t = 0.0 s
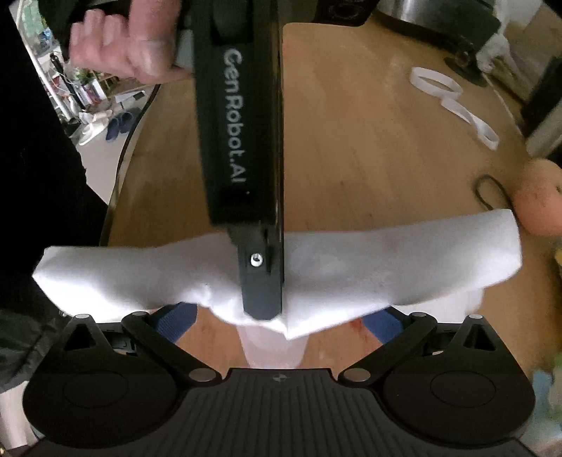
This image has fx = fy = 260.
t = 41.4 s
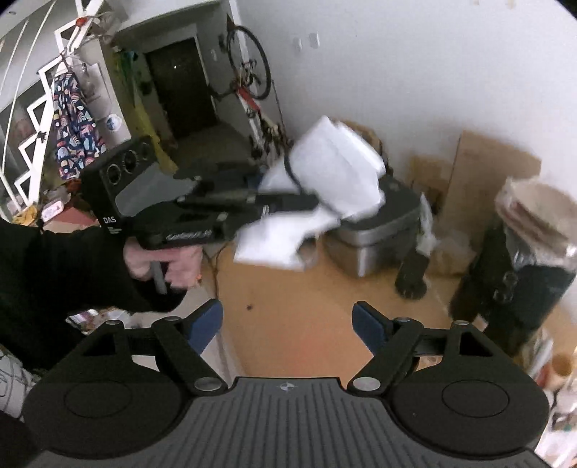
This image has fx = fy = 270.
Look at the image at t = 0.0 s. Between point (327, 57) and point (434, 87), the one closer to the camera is point (434, 87).
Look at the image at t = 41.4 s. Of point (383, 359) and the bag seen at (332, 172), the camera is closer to point (383, 359).
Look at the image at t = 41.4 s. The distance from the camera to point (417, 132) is 0.98 m.
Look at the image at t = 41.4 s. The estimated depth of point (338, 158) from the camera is 0.19 m.
